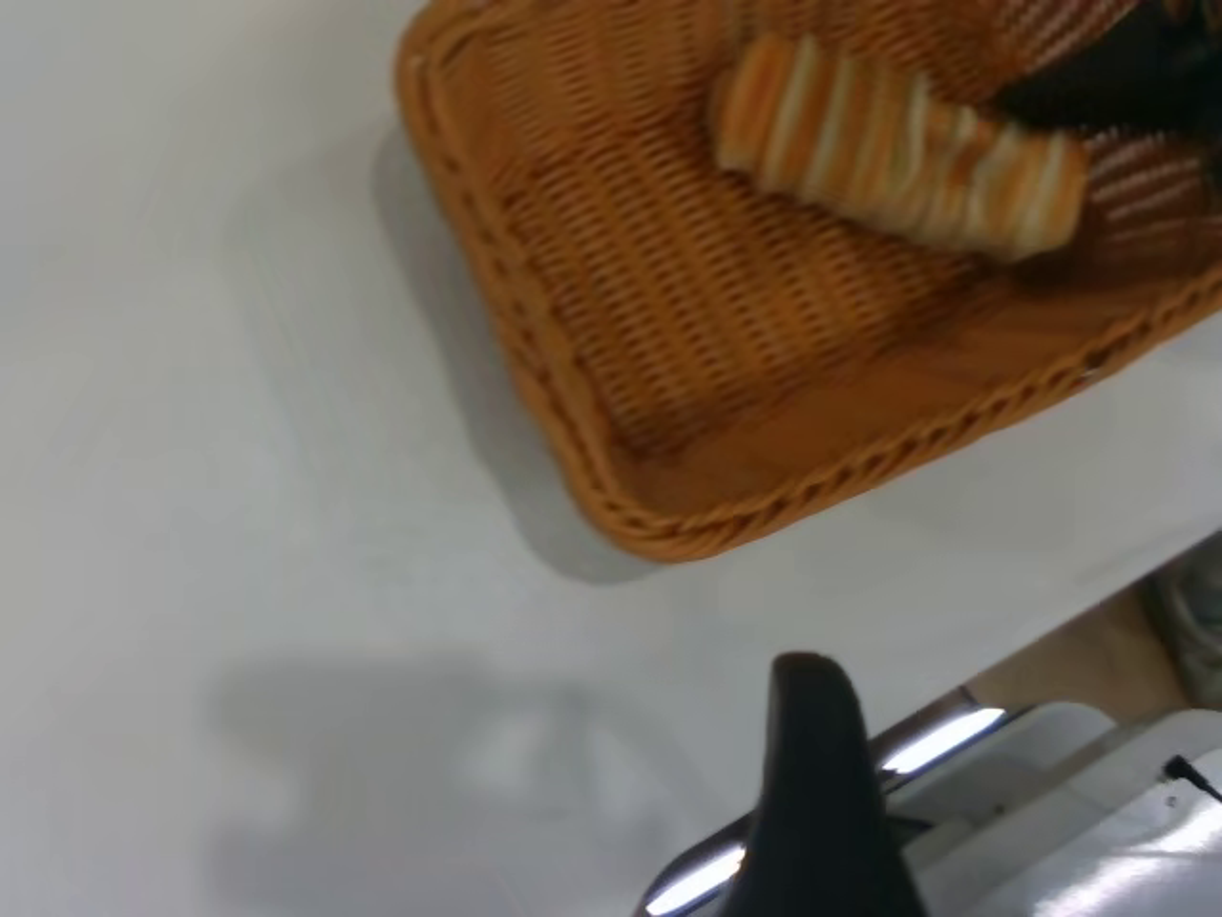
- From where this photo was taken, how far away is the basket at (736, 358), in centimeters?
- 46.1 centimeters
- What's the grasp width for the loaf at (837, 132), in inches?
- 2.3 inches
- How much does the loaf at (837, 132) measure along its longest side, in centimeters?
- 14.8 centimeters
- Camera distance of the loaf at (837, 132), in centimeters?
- 44.0 centimeters
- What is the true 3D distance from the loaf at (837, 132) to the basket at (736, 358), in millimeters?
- 92 millimeters
